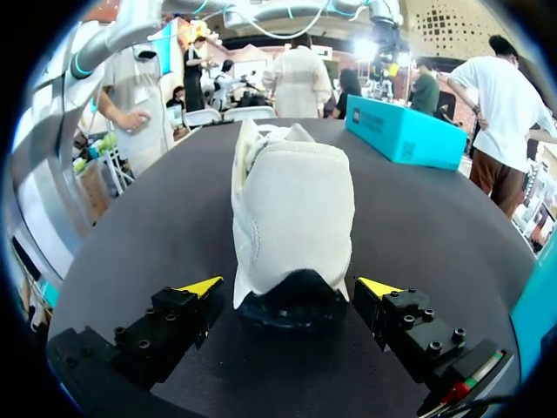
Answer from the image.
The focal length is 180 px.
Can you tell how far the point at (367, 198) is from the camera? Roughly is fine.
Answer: 10 inches.
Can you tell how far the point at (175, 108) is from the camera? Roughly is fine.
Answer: 74 inches.
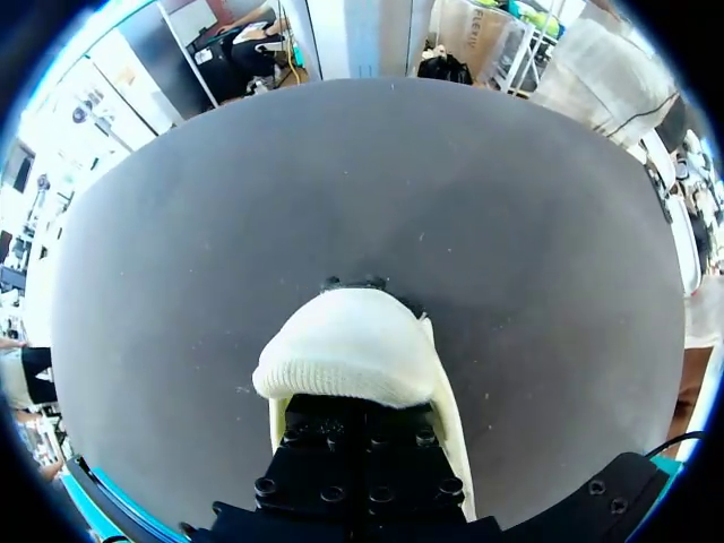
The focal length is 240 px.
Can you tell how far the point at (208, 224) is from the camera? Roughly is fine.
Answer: 7 inches.
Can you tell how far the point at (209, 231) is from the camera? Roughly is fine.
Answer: 7 inches.
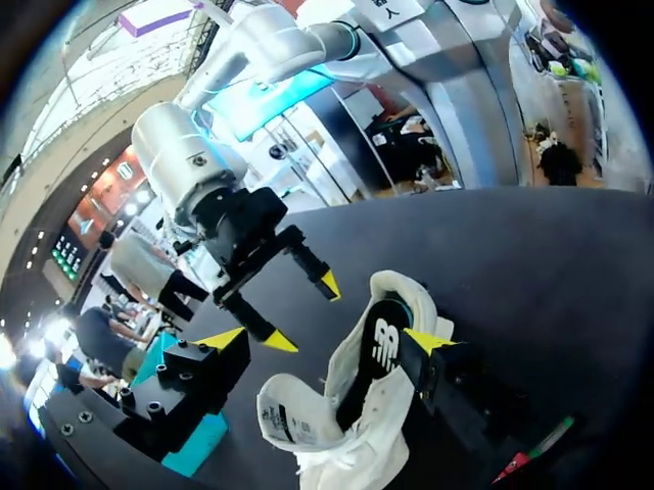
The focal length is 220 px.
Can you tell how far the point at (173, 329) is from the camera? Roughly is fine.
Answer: 67 inches.
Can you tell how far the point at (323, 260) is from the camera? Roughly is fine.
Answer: 20 inches.
